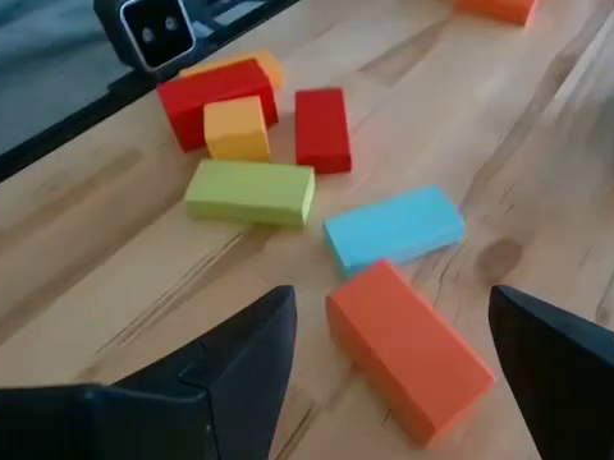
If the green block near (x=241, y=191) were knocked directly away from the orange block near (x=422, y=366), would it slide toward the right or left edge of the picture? left
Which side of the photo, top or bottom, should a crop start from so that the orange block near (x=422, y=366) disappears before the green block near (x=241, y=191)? bottom
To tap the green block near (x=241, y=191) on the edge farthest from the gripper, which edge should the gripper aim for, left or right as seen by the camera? left
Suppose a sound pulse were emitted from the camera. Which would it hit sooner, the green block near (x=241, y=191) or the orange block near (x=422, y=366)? the orange block
